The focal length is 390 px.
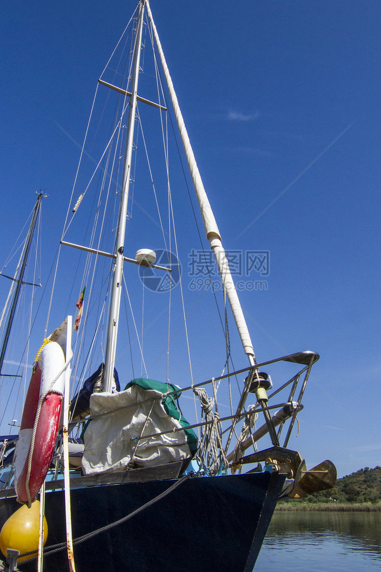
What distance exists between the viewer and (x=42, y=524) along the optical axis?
5221 millimetres

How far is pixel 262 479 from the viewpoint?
5.62 meters

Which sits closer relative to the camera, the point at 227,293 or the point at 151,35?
the point at 227,293

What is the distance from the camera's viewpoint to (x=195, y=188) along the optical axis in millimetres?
8258

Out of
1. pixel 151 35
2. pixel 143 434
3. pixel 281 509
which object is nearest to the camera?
pixel 143 434

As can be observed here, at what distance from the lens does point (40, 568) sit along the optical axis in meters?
5.26

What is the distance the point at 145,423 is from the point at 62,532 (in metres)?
2.71

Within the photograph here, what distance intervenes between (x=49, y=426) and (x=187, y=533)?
8.63 ft

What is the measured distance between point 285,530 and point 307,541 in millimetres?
9345

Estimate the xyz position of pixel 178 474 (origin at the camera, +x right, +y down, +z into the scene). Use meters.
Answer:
(-0.19, 3.10, 6.62)

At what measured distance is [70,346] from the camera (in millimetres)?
5966

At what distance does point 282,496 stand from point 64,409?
3481 millimetres

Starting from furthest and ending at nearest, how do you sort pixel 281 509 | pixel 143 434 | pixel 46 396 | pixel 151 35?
pixel 281 509, pixel 151 35, pixel 143 434, pixel 46 396

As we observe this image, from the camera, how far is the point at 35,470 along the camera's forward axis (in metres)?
5.81

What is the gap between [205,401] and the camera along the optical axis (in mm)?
6887

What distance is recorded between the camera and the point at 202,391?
23.0ft

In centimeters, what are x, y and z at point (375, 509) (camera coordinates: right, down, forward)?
(2094, 2533, 4485)

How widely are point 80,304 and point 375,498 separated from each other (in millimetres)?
50580

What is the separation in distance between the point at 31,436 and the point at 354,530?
26.4 metres

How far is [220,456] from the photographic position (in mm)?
6315

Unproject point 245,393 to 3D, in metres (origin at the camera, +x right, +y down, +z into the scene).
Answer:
(0.88, 1.71, 6.30)

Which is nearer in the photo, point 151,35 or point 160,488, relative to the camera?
point 160,488

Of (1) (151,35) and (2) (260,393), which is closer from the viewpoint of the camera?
(2) (260,393)
